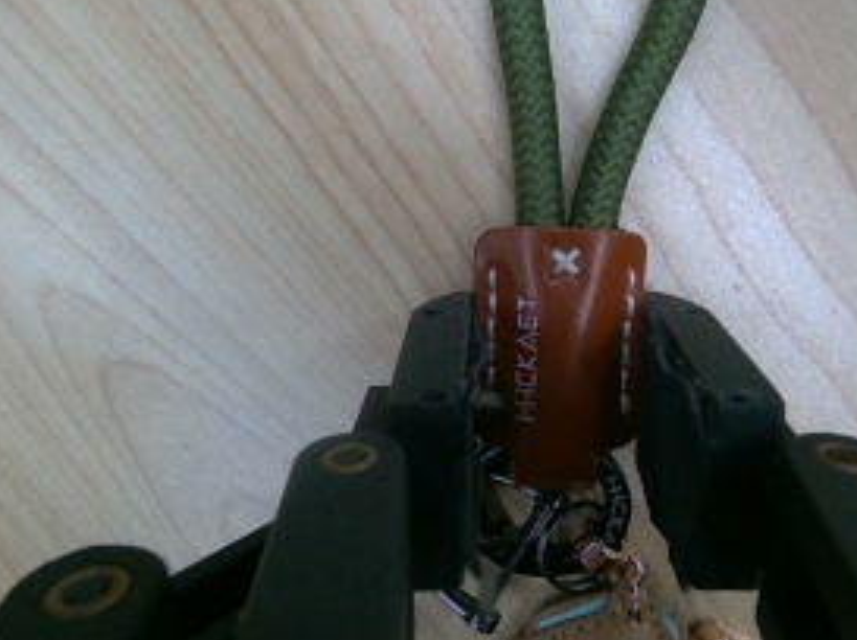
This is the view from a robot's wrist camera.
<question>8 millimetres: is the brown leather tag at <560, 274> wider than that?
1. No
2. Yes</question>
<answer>2. Yes</answer>
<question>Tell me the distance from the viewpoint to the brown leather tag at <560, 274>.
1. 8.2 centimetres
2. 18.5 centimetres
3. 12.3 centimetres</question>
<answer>1. 8.2 centimetres</answer>
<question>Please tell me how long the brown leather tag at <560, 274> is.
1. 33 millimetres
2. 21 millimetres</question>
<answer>1. 33 millimetres</answer>
